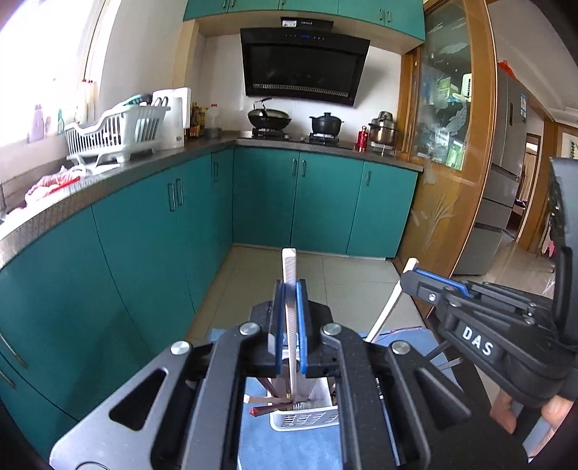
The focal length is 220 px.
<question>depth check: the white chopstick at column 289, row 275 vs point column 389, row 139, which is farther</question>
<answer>Point column 389, row 139</answer>
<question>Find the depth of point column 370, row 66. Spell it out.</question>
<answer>Five feet</answer>
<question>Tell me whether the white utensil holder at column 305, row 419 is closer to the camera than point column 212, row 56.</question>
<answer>Yes</answer>
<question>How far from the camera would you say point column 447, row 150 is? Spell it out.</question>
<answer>Three feet</answer>
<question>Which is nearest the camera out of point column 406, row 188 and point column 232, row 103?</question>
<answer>Point column 406, row 188</answer>
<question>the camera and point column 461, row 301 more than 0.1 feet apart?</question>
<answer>Yes</answer>
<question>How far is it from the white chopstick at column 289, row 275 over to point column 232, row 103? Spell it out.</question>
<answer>Six feet</answer>
